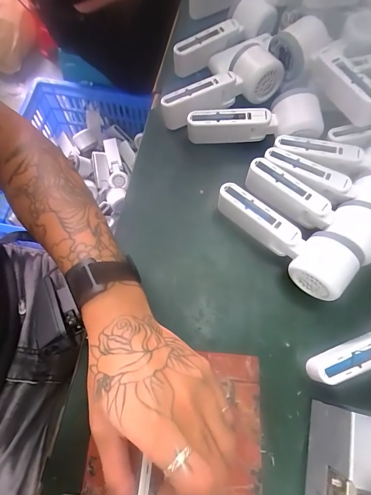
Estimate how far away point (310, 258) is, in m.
0.303
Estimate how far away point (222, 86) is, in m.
0.367
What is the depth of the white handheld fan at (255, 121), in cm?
37.6
